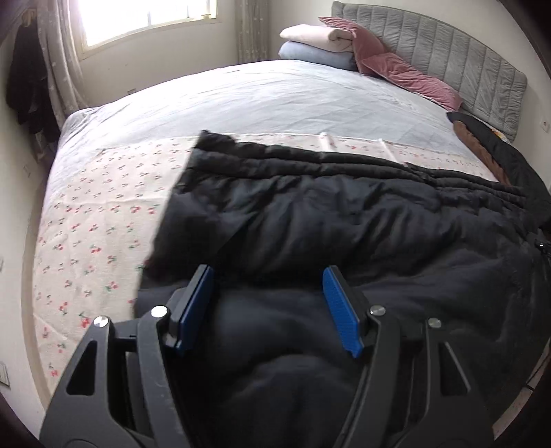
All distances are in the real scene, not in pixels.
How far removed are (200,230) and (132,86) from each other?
2130mm

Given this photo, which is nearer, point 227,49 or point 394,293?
point 394,293

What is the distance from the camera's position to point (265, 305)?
0.106m

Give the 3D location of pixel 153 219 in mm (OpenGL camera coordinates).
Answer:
(-131, -2, -218)

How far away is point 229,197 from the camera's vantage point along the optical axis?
14.8cm

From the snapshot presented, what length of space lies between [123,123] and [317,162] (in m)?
0.590

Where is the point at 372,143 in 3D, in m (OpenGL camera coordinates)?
(0.199, 0.141, -0.351)

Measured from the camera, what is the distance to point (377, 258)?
120mm

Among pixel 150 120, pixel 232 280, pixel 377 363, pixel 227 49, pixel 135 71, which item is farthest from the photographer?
pixel 227 49

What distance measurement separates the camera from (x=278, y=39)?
1777 mm

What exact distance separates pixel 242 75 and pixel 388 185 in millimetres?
893

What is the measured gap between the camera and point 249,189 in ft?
0.499

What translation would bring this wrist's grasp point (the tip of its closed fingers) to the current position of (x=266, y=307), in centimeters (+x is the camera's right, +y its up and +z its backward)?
(0.0, -1.3, 2.6)

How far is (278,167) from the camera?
174 mm

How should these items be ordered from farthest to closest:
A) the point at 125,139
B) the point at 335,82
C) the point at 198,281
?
the point at 335,82, the point at 125,139, the point at 198,281

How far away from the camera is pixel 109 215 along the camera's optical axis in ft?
0.727

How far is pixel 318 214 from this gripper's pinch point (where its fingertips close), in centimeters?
4.9

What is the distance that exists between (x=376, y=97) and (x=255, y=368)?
2.889 feet

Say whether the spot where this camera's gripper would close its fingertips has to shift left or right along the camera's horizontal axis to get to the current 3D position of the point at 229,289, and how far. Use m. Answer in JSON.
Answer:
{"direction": "left", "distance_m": 0.022}

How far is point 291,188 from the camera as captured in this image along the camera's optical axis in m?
0.156

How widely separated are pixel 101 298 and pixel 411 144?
0.572 meters

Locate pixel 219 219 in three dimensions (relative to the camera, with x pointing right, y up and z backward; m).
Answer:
(-0.030, -0.001, -0.129)

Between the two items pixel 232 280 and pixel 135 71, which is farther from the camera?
pixel 135 71

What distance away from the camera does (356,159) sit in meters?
0.207

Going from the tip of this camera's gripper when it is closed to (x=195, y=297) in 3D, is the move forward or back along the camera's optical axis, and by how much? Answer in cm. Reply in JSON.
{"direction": "back", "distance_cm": 4.8}

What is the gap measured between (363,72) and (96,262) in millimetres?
1521

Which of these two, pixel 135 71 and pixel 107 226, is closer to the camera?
pixel 107 226
